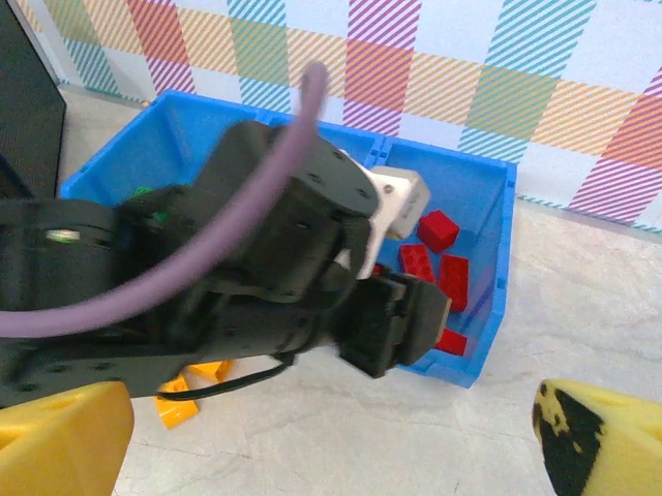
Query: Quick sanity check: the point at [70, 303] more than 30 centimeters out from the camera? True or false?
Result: False
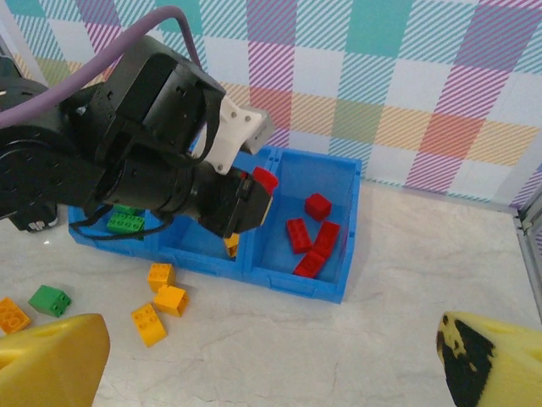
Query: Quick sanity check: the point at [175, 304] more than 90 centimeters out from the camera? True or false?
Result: False
